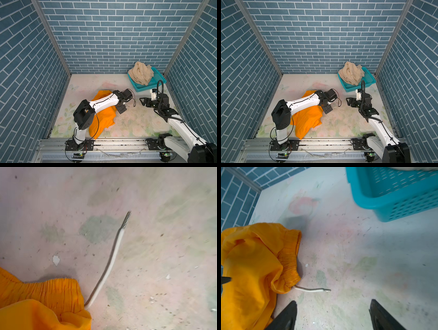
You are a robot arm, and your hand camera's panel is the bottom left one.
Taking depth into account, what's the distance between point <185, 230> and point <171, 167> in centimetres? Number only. 6.5
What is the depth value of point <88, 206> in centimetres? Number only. 22.1
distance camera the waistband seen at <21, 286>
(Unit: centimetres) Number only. 21.4
